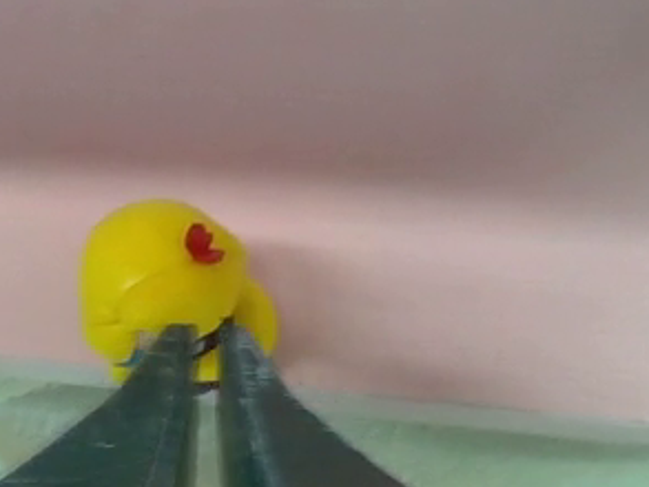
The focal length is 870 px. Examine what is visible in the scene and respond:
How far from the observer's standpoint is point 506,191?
233mm

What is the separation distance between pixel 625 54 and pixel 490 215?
6.4cm

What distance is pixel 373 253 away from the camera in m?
0.226

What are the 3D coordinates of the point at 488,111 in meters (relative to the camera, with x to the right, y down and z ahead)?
(0.044, -0.036, 0.244)

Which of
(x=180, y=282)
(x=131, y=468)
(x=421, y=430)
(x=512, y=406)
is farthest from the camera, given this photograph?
(x=421, y=430)

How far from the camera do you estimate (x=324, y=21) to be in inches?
10.36

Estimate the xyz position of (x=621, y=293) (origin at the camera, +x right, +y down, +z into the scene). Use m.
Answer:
(0.070, 0.012, 0.218)

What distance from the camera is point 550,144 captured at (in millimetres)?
238

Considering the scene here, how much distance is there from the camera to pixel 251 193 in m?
0.236

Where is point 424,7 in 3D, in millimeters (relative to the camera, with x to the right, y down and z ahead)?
(29, -70, 263)

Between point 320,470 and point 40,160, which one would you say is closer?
point 320,470

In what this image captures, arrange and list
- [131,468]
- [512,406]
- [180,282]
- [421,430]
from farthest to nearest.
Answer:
[421,430], [512,406], [180,282], [131,468]

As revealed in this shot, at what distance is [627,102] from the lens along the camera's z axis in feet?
0.798

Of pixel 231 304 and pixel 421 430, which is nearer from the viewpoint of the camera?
pixel 231 304

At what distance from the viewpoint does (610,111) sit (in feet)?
0.794

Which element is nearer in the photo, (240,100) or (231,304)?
(231,304)

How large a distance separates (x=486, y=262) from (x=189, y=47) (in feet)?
0.360

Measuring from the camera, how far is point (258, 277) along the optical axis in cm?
22.5

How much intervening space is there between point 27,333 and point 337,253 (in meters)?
0.083

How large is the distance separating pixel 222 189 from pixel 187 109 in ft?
0.098

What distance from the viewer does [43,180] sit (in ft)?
0.793

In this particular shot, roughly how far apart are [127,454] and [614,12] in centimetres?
21.8
